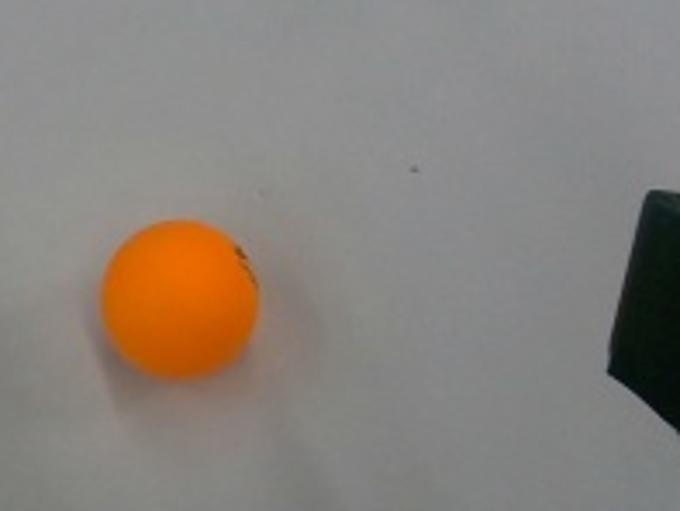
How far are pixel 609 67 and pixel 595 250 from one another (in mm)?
69

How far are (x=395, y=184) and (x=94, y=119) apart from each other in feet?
0.316

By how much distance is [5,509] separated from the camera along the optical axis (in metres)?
0.178

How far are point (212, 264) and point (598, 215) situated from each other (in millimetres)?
123

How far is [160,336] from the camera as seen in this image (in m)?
0.175

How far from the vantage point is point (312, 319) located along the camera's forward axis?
212mm

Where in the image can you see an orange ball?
(181, 298)

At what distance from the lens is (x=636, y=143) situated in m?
0.253

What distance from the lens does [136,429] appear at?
19.2cm

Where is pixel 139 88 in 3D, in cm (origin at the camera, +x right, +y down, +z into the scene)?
(-6.6, -5.5, 23.7)

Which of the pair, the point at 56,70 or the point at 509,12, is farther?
the point at 509,12

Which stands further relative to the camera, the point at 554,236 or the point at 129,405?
the point at 554,236

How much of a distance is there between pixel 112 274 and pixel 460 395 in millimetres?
97

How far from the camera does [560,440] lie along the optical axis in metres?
0.209

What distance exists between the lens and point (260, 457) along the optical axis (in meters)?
0.194

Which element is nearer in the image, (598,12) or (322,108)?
(322,108)

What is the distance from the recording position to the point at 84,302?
204 millimetres

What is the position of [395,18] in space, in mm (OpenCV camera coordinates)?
(18, -81, 263)
